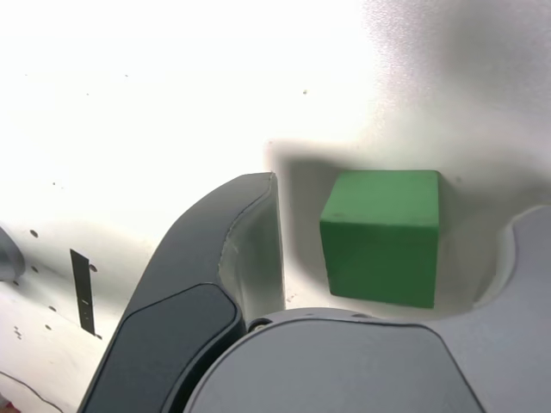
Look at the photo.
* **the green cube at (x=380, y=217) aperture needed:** 0.039 m
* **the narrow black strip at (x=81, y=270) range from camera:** 0.307 m
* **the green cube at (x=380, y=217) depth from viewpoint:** 0.119 m
